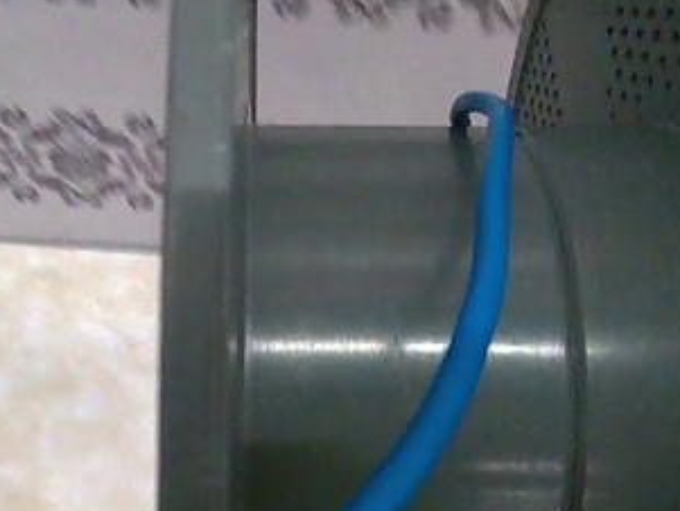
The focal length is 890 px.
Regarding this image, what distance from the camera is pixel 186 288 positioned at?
5.4 centimetres

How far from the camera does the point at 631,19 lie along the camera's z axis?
0.153 meters

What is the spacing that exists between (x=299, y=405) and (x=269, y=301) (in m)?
0.014

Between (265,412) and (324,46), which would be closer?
(265,412)

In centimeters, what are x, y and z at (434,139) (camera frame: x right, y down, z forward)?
(1.3, -1.7, 13.6)

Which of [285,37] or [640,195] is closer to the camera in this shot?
[640,195]

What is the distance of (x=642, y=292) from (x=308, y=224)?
0.145 feet

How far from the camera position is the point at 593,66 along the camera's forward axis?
166 mm

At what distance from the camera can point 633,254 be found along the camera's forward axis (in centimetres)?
12.4

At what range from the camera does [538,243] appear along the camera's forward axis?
0.414ft

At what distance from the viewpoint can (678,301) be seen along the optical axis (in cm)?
12.1

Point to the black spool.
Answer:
[498,374]

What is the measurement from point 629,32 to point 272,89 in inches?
10.43

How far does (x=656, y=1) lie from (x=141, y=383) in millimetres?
355

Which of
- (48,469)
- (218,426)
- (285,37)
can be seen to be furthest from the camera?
(48,469)

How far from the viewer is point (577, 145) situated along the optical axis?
13.7 cm

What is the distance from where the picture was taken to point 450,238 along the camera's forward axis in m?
0.124

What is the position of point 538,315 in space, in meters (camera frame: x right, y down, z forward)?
(0.026, 0.008, 0.121)
